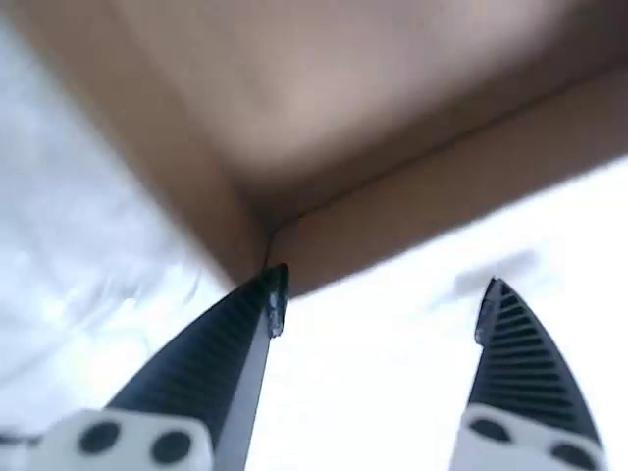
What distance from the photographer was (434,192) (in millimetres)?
158

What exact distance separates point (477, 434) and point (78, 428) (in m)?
0.07

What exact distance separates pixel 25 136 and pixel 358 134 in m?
0.13

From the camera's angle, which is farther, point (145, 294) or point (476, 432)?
point (145, 294)

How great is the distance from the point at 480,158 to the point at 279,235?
8.3cm

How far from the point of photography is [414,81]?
15.8 cm

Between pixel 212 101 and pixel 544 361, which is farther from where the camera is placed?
pixel 212 101

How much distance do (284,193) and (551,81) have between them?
0.349 ft

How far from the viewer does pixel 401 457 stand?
0.24m

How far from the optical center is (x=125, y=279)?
192 millimetres

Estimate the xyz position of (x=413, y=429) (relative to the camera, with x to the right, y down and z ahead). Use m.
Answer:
(0.045, 0.098, 0.225)

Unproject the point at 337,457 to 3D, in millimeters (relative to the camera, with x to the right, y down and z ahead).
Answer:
(7, 118, 236)

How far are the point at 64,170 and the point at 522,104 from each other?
17.5cm

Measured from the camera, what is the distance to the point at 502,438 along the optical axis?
7.5cm

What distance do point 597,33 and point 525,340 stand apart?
0.385 ft

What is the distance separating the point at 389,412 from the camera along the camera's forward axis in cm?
21.8

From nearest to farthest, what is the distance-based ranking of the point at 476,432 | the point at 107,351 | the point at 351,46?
the point at 476,432, the point at 351,46, the point at 107,351

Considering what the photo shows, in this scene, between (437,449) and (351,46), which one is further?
(437,449)

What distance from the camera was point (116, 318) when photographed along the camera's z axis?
0.20 meters

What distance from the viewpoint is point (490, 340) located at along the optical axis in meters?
0.10

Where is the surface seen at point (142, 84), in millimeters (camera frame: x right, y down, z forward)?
(-60, -50, 147)

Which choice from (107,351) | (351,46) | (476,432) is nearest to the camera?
(476,432)

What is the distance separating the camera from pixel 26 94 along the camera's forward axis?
0.16 meters
